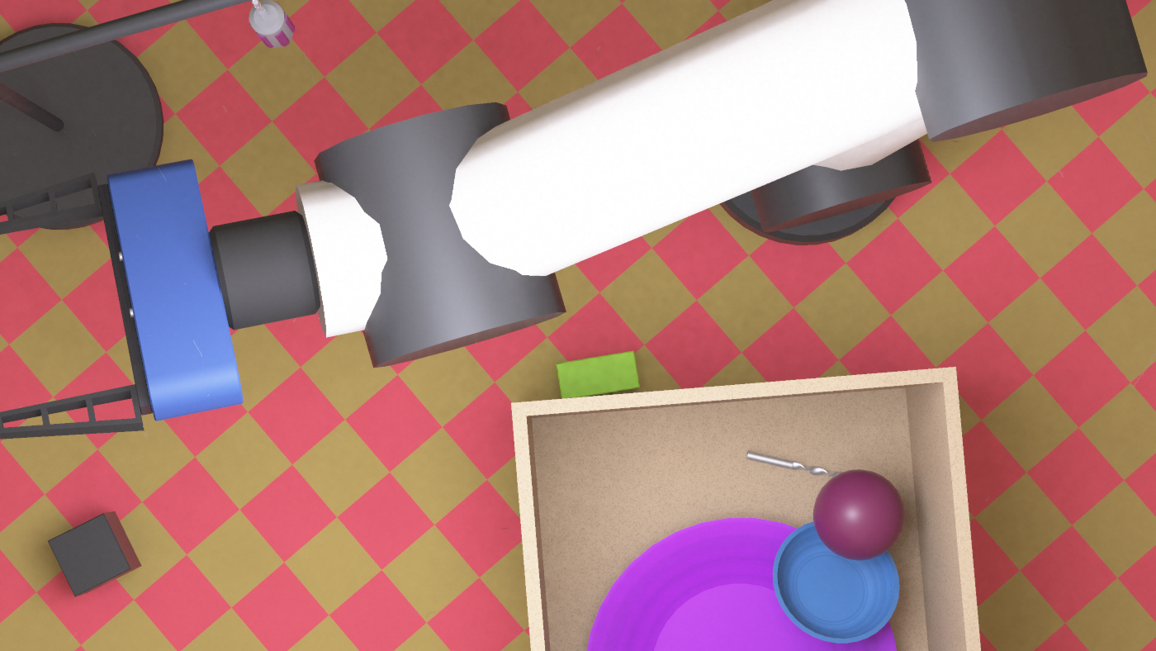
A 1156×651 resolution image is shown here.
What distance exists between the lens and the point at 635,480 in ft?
5.289

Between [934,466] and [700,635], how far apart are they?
20.1cm

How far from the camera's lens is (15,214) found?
5.279 feet

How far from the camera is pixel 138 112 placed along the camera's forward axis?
1.612 metres

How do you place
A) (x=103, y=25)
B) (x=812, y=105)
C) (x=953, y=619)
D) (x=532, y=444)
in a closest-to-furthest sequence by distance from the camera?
(x=812, y=105) → (x=103, y=25) → (x=953, y=619) → (x=532, y=444)

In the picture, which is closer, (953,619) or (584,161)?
(584,161)

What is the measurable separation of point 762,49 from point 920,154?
0.316 meters

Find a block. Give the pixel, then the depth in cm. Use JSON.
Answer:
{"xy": [598, 375], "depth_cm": 160.3}

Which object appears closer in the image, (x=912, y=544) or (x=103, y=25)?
(x=103, y=25)

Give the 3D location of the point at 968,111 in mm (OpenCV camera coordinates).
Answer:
(178, -97, 1134)

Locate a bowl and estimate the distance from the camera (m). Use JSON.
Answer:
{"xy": [833, 589], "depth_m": 1.575}

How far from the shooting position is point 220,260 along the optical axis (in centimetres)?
128.2

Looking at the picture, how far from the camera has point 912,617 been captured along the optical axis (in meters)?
1.608

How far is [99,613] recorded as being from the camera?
1611 mm

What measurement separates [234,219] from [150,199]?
315 millimetres

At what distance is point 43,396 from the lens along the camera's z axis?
1.618 m

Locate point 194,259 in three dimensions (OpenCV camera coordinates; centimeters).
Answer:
(-19.9, -3.4, 129.2)

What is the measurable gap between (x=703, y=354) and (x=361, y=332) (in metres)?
0.223

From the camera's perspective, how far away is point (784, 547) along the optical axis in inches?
61.59
